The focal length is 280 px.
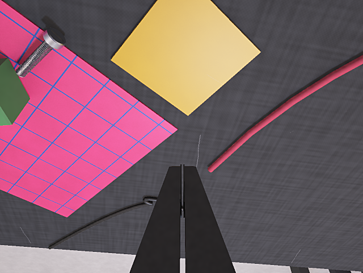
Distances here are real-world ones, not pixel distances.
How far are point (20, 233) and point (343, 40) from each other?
46.0 centimetres

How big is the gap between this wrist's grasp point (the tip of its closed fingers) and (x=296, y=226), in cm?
33.3

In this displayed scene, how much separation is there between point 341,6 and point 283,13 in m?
0.040

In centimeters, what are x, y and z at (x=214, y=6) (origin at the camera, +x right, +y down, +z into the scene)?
(2.3, -9.1, 19.6)

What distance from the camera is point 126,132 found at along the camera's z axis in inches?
10.83

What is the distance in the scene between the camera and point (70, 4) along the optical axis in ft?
0.646

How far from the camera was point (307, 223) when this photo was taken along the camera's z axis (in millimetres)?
393

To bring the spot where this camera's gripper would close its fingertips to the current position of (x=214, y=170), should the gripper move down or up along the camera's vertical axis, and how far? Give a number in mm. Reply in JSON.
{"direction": "down", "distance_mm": 21}

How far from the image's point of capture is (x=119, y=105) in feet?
0.832

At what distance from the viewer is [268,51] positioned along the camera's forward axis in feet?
0.725

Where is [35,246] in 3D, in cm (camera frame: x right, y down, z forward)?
(-22.6, 17.0, 43.2)

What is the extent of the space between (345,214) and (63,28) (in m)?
0.399

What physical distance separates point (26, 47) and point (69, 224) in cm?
26.1

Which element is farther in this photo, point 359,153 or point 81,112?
point 359,153

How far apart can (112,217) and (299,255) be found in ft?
1.024

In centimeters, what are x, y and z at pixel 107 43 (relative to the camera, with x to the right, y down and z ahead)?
(-5.7, -7.2, 21.6)

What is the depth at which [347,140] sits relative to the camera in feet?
0.939

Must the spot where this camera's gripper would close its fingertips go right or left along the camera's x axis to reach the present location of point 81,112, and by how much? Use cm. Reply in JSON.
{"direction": "left", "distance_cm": 9.3}

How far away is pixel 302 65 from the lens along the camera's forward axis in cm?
22.9

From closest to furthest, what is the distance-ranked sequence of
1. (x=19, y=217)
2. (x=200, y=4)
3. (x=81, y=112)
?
(x=200, y=4), (x=81, y=112), (x=19, y=217)

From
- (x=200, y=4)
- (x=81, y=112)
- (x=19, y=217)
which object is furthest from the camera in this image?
(x=19, y=217)

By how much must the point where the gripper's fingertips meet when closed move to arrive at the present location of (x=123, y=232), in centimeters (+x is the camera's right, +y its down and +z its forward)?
(-8.6, 12.2, 27.4)

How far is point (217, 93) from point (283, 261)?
0.364 m

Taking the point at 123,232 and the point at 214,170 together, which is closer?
the point at 214,170

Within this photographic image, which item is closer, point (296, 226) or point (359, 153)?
point (359, 153)

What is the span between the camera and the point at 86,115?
0.261 metres

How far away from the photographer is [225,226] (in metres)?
0.396
